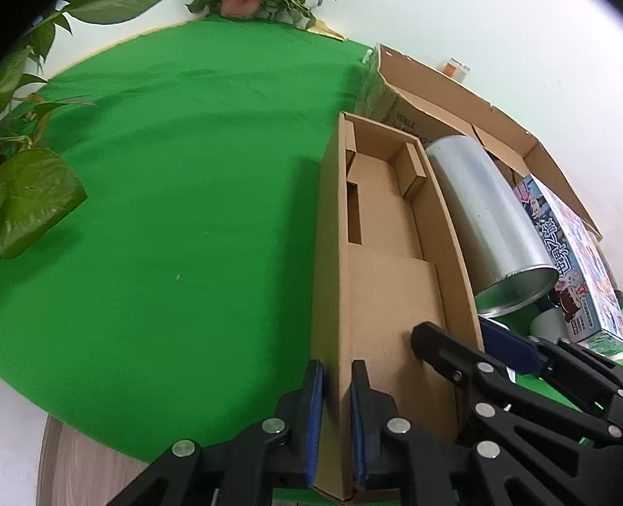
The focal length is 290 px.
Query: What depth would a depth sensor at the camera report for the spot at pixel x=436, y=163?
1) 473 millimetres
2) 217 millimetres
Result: 2
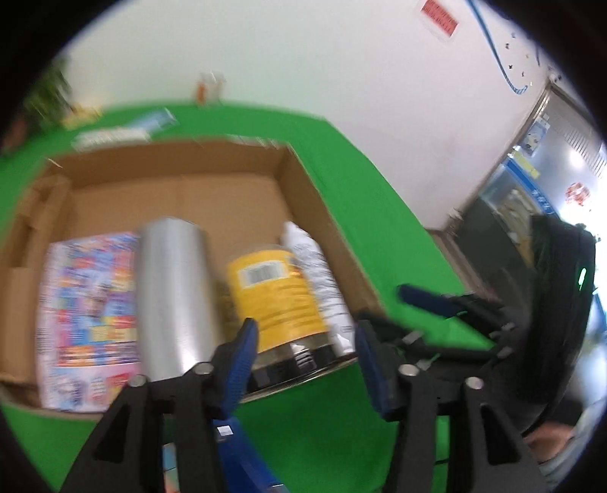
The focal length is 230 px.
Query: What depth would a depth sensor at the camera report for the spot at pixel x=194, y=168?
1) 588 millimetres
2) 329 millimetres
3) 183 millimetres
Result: 2
